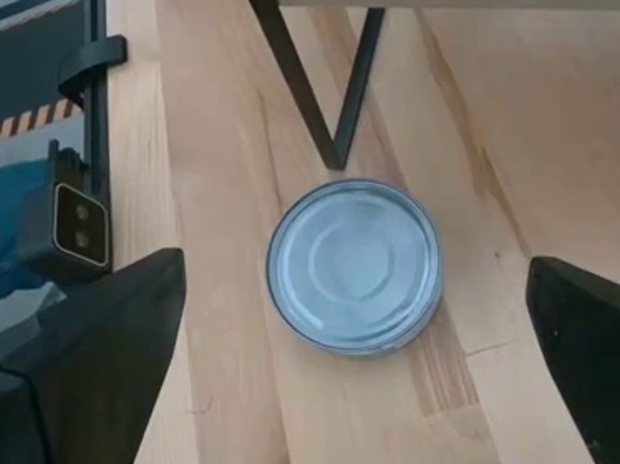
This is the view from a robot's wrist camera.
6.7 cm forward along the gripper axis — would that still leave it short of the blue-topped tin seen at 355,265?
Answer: yes
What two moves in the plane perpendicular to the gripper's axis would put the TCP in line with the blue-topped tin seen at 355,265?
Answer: right by 1.0 cm and down by 7.0 cm
